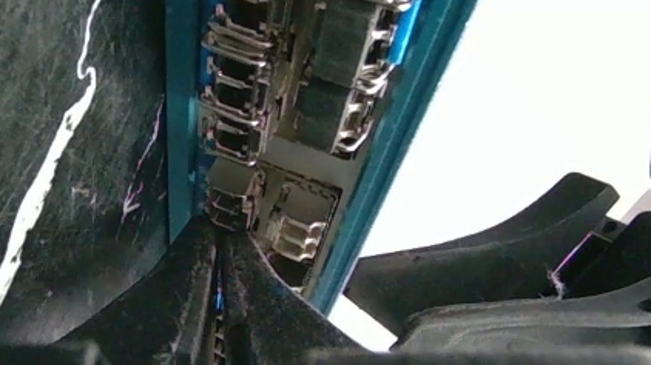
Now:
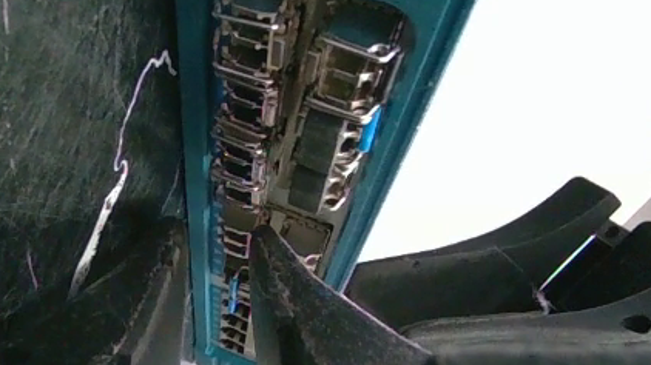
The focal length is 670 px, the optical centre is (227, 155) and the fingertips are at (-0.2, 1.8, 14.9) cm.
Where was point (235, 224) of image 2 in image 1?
[226, 186]
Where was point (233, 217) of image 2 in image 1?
[224, 178]
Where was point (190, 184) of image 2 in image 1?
[172, 141]
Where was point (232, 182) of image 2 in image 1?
[226, 117]
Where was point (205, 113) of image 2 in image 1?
[194, 33]
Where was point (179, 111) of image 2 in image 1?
[162, 32]
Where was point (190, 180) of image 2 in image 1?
[172, 136]
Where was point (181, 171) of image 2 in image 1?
[162, 122]
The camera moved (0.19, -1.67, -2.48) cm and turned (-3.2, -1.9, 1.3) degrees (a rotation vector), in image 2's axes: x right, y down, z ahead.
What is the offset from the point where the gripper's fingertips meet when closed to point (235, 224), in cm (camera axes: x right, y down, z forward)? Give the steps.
Match in image 1: (226, 186)
Lens distortion: small
Without the rotation = (226, 186) rotated by (3.2, 1.9, -1.3) degrees = (248, 148)
Shift in y = 148 - 224 = -76 px
Pixels from centre = 148 - 155 = -7 px
Depth = (focal length × move down - pixels from centre × move ahead) / shift = (670 × (-1.67) - (-7) × (-2.48)) / (-76) = (-1118.9 - 17.36) / (-76) = -1136.26 / (-76) = 15.0 cm
Right of the camera = (x - centre x) × depth / focal length = (235 - 227) × 15.0 / 670 = 0.2 cm
Down from the camera = (y - centre y) × depth / focal length = (224 - 155) × 15.0 / 670 = 1.5 cm
From the fingertips = (right, down, depth) - fingertips = (0.2, 1.5, 15.0) - (-0.2, 1.8, 14.9) = (0.4, -0.3, 0.1) cm
Between the fingers? yes
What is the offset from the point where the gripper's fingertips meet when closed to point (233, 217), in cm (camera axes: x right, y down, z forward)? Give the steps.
Match in image 1: (224, 178)
Lens distortion: small
Without the rotation = (224, 178) rotated by (3.2, 1.9, -1.3) degrees = (246, 140)
Shift in y = 140 - 217 = -77 px
Pixels from centre = 140 - 155 = -15 px
Depth = (focal length × move down - pixels from centre × move ahead) / shift = (670 × (-1.67) - (-15) × (-2.48)) / (-77) = (-1118.9 - 37.2) / (-77) = -1156.1 / (-77) = 15.0 cm
Right of the camera = (x - centre x) × depth / focal length = (233 - 227) × 15.0 / 670 = 0.1 cm
Down from the camera = (y - centre y) × depth / focal length = (217 - 155) × 15.0 / 670 = 1.4 cm
From the fingertips = (right, down, depth) - fingertips = (0.1, 1.4, 15.0) - (-0.2, 1.8, 14.9) = (0.3, -0.4, 0.1) cm
Between the fingers? yes
